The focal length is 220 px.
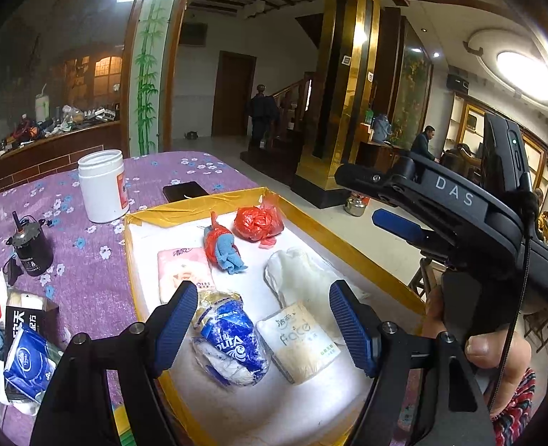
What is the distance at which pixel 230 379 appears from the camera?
0.122m

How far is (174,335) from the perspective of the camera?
76 mm

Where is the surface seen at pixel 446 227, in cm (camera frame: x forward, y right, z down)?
(8.7, 8.9, 0.2)

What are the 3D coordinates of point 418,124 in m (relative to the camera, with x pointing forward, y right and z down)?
(2.934, 2.535, -1.710)

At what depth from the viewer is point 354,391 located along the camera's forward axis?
0.131 m

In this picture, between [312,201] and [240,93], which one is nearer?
[312,201]

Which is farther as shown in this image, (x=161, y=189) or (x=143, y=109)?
(x=143, y=109)

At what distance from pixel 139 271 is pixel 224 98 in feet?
15.123

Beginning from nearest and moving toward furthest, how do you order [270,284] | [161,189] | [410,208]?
[410,208] < [270,284] < [161,189]

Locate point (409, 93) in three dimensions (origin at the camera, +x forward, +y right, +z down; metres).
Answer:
(2.468, 2.114, -1.981)

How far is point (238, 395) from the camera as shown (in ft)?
0.405

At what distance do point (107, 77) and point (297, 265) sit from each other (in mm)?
1318

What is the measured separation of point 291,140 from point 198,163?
2.779 metres

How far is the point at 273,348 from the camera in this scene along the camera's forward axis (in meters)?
0.148

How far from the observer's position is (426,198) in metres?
0.082

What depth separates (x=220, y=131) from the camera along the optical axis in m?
4.232

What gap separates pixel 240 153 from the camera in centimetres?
326.6

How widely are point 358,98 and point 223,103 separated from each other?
10.568ft

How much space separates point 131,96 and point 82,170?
39.84 inches

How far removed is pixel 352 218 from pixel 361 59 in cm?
151.3

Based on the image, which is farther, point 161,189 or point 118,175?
point 161,189

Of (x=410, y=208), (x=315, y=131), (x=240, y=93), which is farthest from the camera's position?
(x=240, y=93)

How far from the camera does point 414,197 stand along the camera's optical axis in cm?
8.9
